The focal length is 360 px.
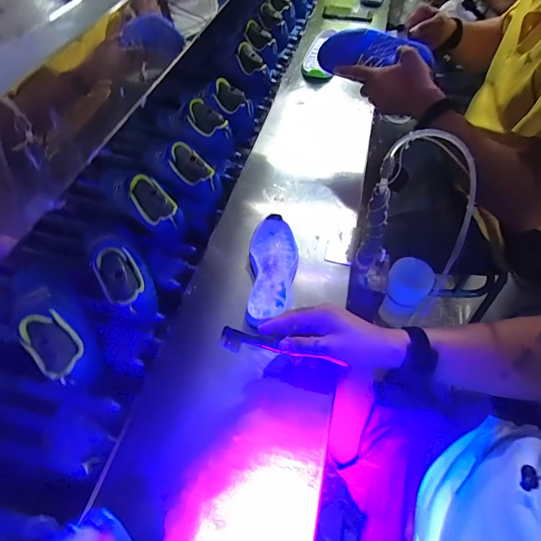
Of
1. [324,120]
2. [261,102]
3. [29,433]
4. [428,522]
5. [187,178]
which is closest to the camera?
[428,522]

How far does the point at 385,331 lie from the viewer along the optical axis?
1.427 ft

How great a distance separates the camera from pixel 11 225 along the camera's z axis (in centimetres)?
72.7

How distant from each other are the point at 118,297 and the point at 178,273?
4.84 inches

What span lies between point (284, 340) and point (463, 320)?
1.251 metres

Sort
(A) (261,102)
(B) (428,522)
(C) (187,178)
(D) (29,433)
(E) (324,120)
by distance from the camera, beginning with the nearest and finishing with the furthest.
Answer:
(B) (428,522)
(D) (29,433)
(C) (187,178)
(A) (261,102)
(E) (324,120)

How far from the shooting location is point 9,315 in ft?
1.768

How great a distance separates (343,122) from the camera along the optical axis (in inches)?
40.58

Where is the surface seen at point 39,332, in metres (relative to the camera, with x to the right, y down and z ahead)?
(-0.294, 0.079, 0.452)

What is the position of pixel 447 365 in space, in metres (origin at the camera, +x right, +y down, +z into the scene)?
(0.211, 0.113, 0.425)

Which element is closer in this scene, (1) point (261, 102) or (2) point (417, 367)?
(2) point (417, 367)

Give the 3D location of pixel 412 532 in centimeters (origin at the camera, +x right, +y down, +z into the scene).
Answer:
(16.8, 31.0, 42.0)

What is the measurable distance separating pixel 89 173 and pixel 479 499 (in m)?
0.817

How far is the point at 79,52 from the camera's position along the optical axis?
27.29 inches

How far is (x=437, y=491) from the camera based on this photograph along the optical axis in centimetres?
43.4

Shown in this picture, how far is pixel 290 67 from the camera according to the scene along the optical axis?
91.3 centimetres

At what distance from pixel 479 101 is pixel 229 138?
0.515 meters

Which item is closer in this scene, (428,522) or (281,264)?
(428,522)

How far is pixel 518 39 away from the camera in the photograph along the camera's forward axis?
0.620 meters

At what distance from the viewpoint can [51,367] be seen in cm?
44.7

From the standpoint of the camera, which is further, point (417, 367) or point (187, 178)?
point (187, 178)

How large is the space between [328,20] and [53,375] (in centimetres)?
118.2

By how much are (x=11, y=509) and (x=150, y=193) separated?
1.523ft
